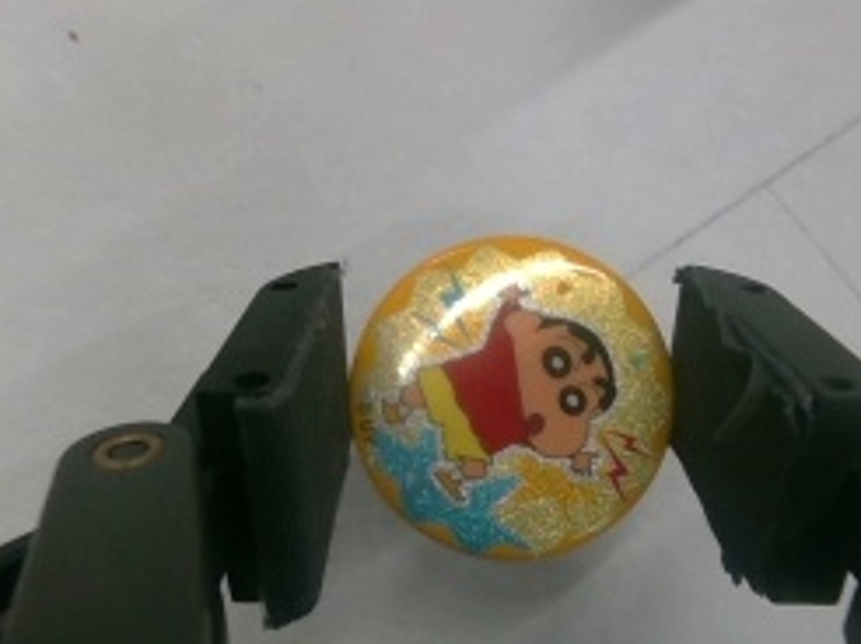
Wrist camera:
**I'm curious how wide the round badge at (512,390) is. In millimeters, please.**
41 millimeters, roughly.

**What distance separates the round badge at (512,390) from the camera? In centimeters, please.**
Depth: 9.3 centimeters.

